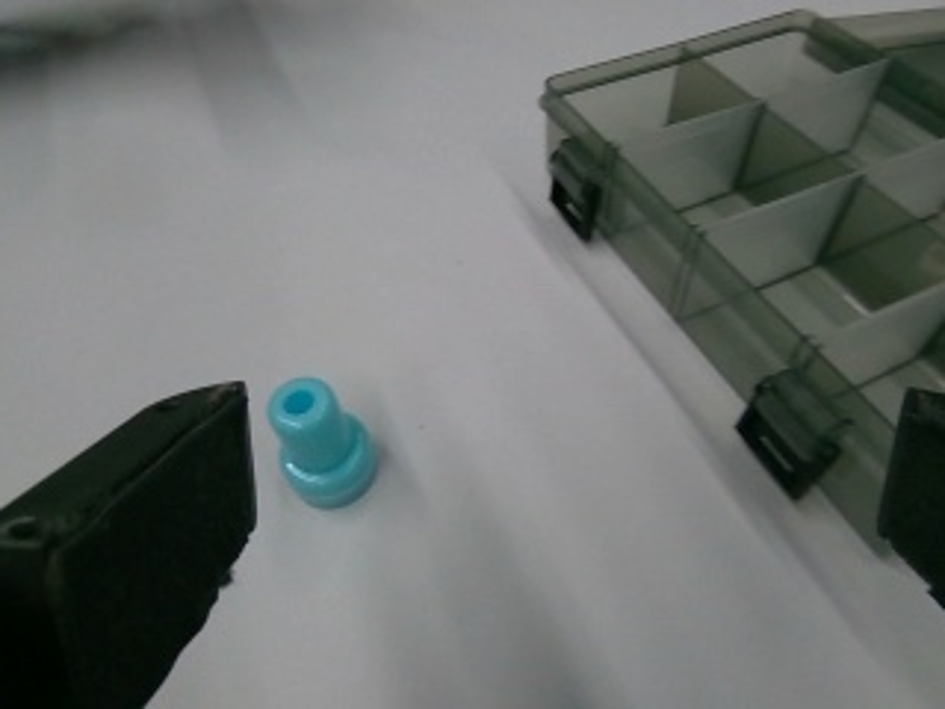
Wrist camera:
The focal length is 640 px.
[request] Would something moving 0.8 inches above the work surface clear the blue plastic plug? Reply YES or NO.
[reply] NO
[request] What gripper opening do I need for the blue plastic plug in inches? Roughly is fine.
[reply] It measures about 1 inch.
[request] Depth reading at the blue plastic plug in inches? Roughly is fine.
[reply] Somewhere near 7 inches.
